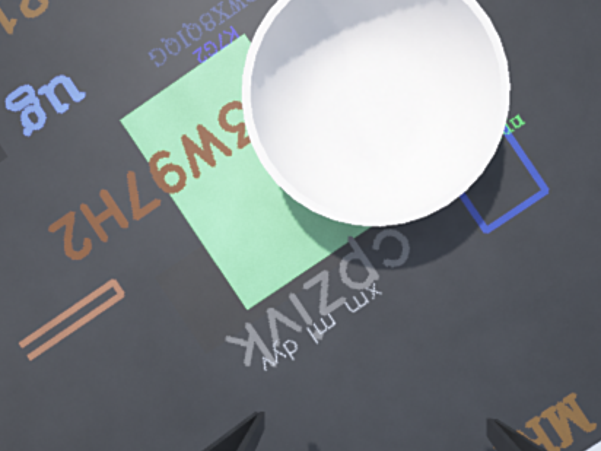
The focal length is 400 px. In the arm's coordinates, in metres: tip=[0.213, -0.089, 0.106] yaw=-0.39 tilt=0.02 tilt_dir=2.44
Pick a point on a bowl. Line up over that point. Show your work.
Bowl: at (375, 101)
Where the gripper would land: (370, 378)
Gap right in the picture ≈ -0.002 m
Gap up in the picture ≈ 0.120 m
Picture right, in the arm's axes = (cos(yaw), sin(yaw)) = (cos(-0.39), sin(-0.39)) = (0.925, -0.380)
Picture up, in the arm's axes = (-sin(yaw), cos(yaw)) = (0.380, 0.925)
Move = gap right × picture right + gap up × picture up = -0.002 × (0.925, -0.380) + 0.120 × (0.380, 0.925) = (0.044, 0.112) m
Target = tip + move = (0.213, -0.089) + (0.044, 0.112) = (0.257, 0.023) m
Length of the move = √(0.044² + 0.112²) = 0.120 m
Lined up before moving (within 0.02 m)? 0.120 ≥ 0.02, so no
